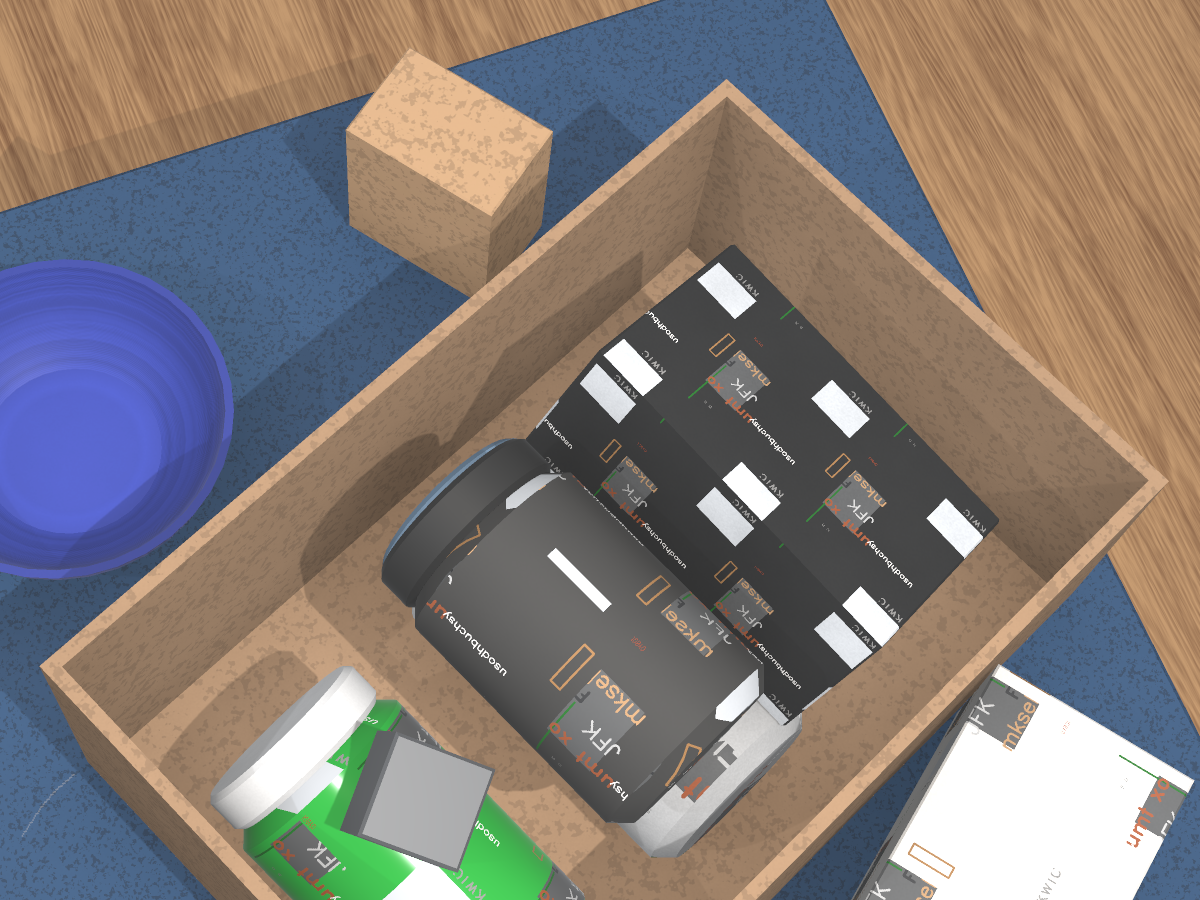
Depth-wise, which is further back, the box at (446, 173) or the cube at (417, 799)?
the box
How far does the spot at (589, 158) lie from the point of view of this shot (centimetres)? No need to be exact.
93 cm
quick q: the spot at (1006, 204) under 100 cm from the cam?
no
I'm wondering how far the cube at (417, 799) is from the bowl at (102, 417). Give it in centimetres. No need to be exact.
24 cm
How far is the spot at (187, 573) from the spot at (409, 508) (centimetres)? No need to be exact.
14 cm
How far does the bowl at (102, 417) lie from the point of view of this shot (centimetres)? No need to be exact.
87 cm
Would you say the spot at (409, 508) sits under 200 cm away from the camera?
yes
